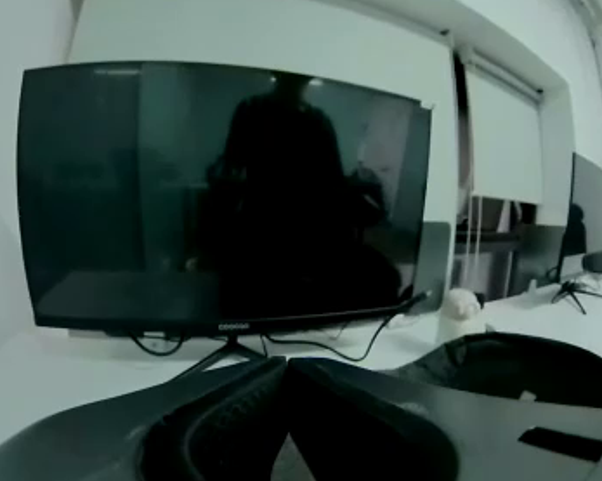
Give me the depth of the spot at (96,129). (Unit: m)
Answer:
It's roughly 0.252 m from the lens.
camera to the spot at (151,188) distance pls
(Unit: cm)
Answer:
It's roughly 29.0 cm from the lens.
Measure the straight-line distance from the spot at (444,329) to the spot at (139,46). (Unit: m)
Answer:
Just about 0.957 m.
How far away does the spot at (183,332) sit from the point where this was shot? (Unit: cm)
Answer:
About 34.9 cm.
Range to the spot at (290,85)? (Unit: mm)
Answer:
Somewhere near 312 mm.
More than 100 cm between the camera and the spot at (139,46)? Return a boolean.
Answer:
false
